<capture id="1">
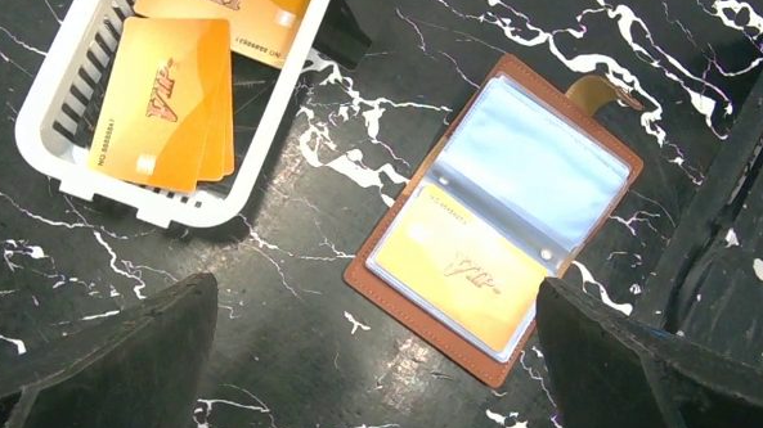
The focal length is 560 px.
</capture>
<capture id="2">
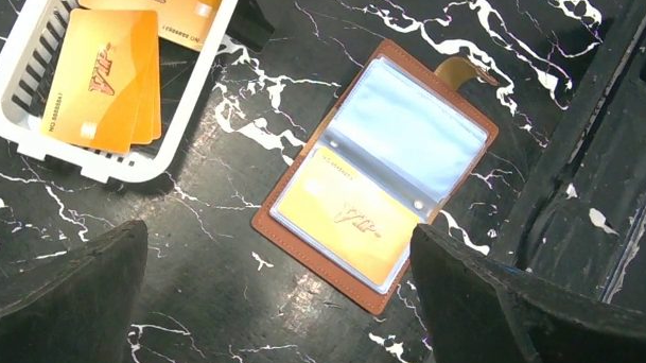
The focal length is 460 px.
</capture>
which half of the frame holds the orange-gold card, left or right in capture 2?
Left
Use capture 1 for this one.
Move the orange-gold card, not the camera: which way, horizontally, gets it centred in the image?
Right
